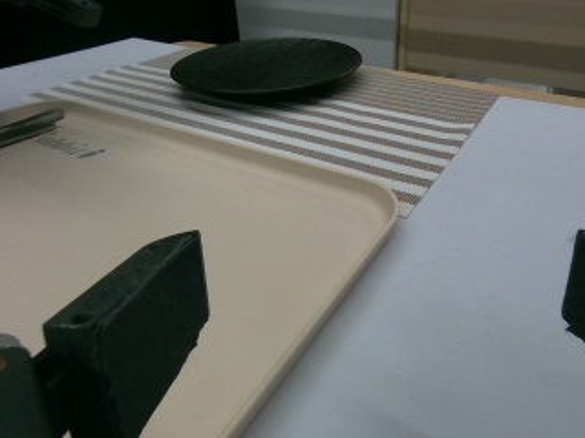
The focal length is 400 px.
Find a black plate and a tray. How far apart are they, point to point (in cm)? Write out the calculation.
Black plate: at (258, 68), depth ~ 46.2 cm
Tray: at (117, 181), depth ~ 27.6 cm
Difference in the image plane ~ 15.9 cm
Depth difference = 46.2 - 27.6 = 18.6 cm
Total distance = sqrt(difference in the image plane**2 + depth difference**2) = sqrt(15.9**2 + 18.6**2) = 24.5 cm
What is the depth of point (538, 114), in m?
0.366
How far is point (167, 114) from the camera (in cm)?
37.8
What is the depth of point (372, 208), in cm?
24.3
